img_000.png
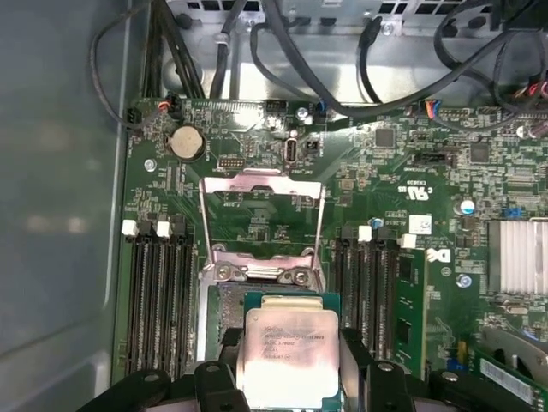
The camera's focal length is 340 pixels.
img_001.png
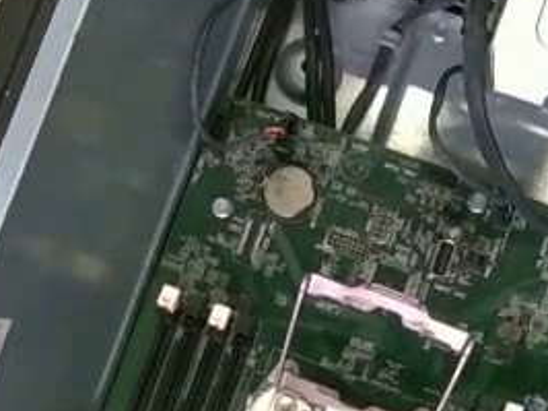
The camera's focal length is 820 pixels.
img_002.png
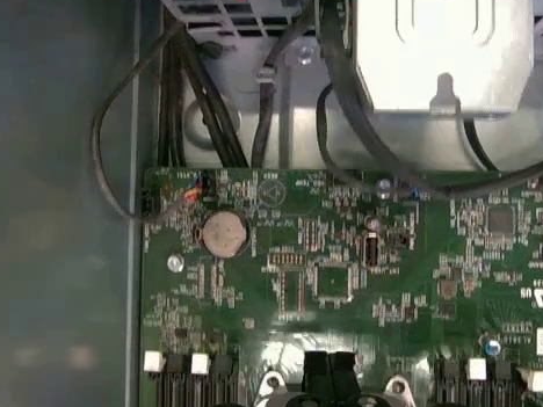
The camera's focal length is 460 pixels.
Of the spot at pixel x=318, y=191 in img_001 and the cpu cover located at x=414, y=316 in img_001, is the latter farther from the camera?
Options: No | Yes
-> No
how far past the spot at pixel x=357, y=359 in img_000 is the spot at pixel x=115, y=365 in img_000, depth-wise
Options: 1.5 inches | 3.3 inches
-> 3.3 inches
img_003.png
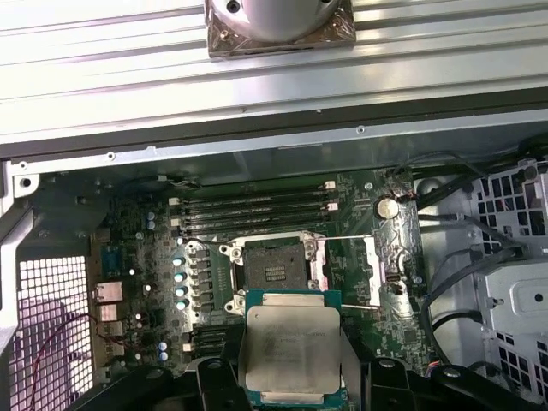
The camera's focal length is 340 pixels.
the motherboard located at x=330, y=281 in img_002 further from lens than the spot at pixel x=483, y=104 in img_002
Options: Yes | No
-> Yes
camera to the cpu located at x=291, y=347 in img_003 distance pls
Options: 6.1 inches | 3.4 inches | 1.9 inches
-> 6.1 inches
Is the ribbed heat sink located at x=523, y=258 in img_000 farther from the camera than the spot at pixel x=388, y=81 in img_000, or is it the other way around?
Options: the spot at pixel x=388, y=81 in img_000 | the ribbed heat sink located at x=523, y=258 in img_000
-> the spot at pixel x=388, y=81 in img_000
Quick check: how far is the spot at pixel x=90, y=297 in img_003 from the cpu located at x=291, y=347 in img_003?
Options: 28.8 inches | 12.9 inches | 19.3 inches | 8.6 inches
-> 8.6 inches
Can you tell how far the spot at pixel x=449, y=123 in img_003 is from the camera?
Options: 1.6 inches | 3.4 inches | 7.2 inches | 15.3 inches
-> 7.2 inches
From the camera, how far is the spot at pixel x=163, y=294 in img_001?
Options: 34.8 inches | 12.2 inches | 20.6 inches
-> 12.2 inches
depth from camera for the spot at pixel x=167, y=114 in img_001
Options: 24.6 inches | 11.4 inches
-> 11.4 inches
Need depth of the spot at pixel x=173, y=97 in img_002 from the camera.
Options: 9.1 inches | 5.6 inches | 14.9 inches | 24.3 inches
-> 9.1 inches
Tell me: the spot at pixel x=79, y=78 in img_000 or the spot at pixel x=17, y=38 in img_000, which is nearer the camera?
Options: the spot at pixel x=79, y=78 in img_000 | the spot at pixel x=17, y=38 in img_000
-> the spot at pixel x=17, y=38 in img_000
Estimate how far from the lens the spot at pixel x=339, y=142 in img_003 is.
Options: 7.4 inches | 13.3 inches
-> 7.4 inches
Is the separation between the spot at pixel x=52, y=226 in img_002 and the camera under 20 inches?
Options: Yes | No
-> Yes
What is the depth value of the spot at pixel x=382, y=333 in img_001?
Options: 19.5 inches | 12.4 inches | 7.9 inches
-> 12.4 inches
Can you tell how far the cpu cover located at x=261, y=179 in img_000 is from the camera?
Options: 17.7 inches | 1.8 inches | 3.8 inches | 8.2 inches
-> 8.2 inches
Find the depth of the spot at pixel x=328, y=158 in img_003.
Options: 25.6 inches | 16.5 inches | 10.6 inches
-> 10.6 inches
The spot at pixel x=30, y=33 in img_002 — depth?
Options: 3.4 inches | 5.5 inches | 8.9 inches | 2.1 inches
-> 5.5 inches
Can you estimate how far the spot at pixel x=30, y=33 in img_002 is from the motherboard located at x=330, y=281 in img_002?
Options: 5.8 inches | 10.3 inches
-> 5.8 inches
